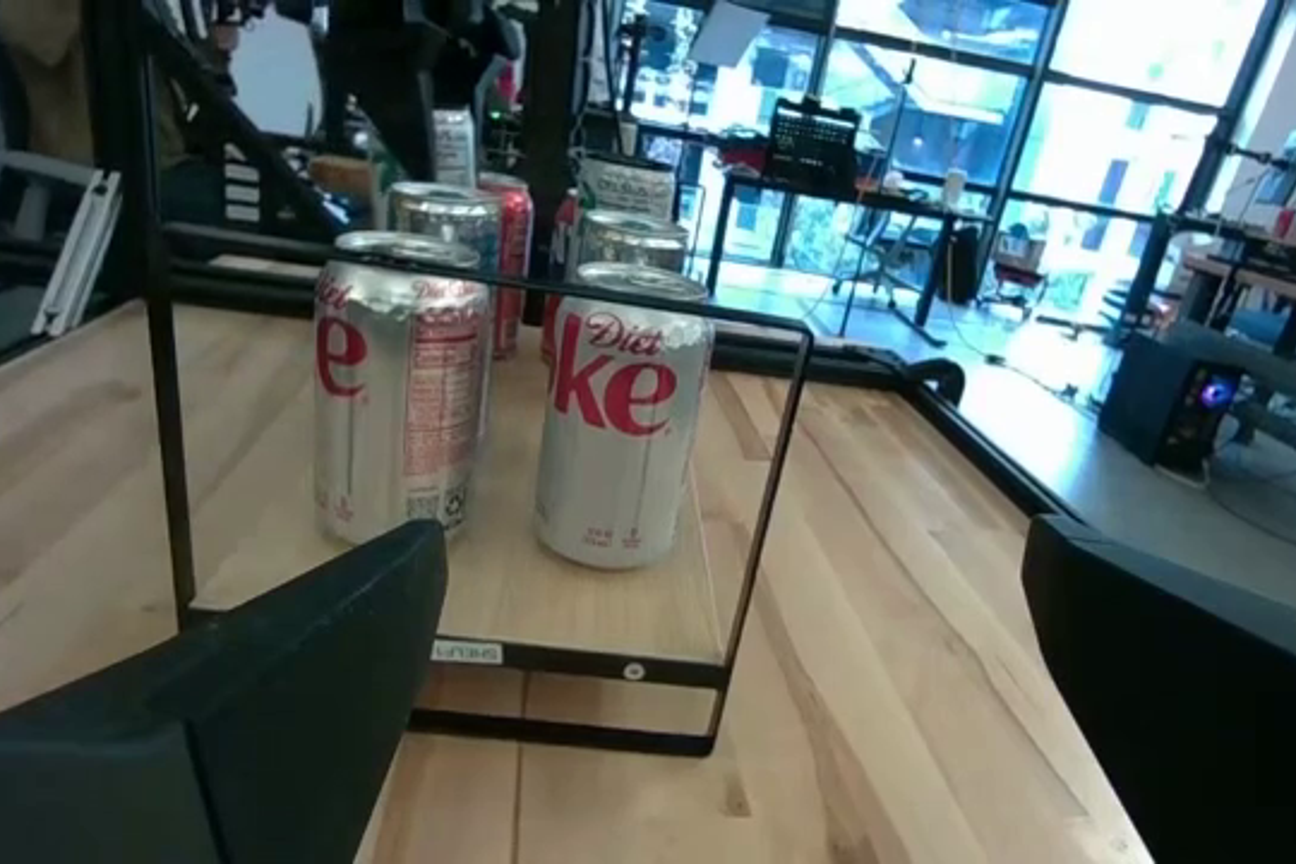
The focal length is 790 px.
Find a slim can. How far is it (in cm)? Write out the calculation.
Location: (404, 334)
Endpoints: (315, 402), (481, 402)
Span in the image = 481 − 315 = 166 px
Real span ≈ 6.2 cm
Depth = focal length × real span ÷ span in the image = 790 × 6.2 ÷ 166 = 29.5 cm
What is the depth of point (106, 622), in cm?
31.2
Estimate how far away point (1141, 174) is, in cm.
415.7
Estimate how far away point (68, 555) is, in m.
0.343
